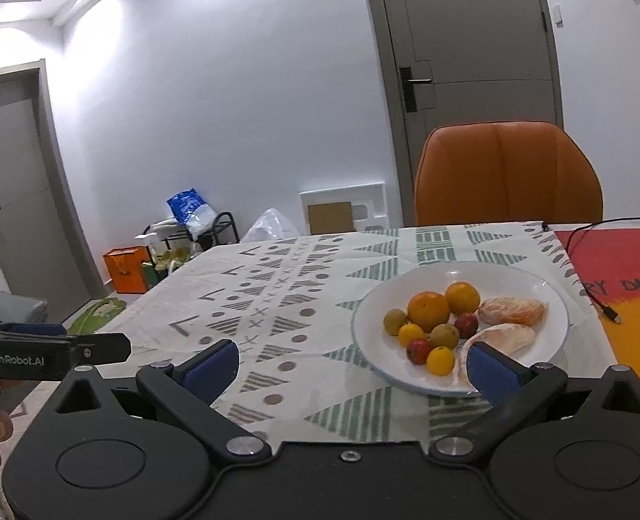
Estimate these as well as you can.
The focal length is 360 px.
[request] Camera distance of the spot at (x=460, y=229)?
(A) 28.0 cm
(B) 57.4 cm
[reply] (B) 57.4 cm
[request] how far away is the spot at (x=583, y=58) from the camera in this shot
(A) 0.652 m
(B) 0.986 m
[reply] (B) 0.986 m
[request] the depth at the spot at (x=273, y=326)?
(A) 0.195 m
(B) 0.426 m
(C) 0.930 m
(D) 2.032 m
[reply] (B) 0.426 m
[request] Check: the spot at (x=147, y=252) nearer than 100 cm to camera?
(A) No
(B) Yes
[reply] (A) No
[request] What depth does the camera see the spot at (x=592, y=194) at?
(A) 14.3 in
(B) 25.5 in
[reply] (B) 25.5 in
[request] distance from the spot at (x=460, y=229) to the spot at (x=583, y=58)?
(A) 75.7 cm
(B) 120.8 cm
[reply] (B) 120.8 cm
